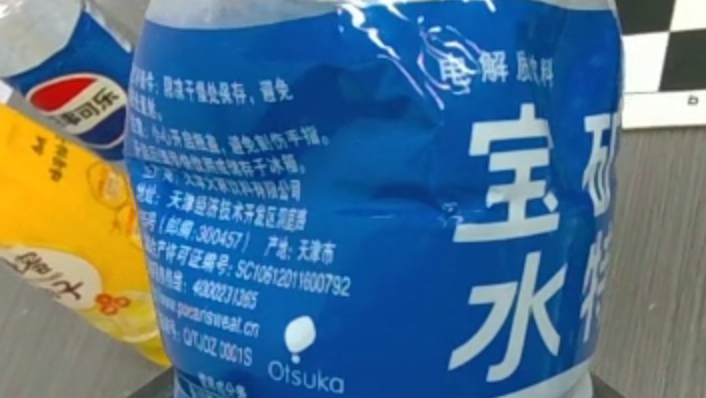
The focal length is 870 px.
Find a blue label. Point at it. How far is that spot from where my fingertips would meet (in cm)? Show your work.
Where the fingertips would meet: at (375, 378), depth ≈ 14.9 cm
Blue label: at (373, 149), depth ≈ 8.1 cm
Ahead = object depth − fingertip depth = 8.1 − 14.9 = -6.8 cm
Right of the fingertips ≈ 0.1 cm
Down from the fingertips ≈ -3.0 cm
Total distance = √(ahead² + right² + down²) = √((-6.8)² + 0.1² + (-3.0)²) = 7.4 cm
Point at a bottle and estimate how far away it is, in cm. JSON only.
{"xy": [15, 181], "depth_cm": 34.6}
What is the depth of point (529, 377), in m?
0.091
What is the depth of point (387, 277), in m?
0.084
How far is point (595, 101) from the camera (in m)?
0.091
